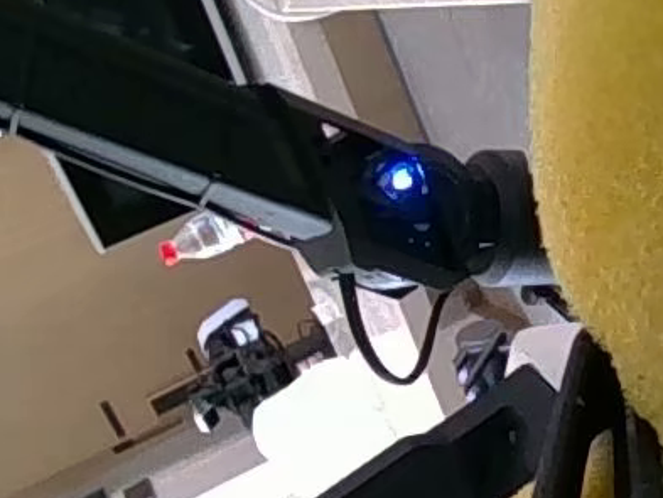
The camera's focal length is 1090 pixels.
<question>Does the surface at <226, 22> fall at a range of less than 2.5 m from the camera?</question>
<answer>Yes</answer>
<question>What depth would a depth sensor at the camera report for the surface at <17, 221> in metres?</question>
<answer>4.41 m</answer>
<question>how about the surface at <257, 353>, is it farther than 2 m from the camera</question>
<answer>Yes</answer>
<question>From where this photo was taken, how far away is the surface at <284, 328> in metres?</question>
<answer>2.94 m</answer>
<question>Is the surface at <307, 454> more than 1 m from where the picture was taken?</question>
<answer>Yes</answer>
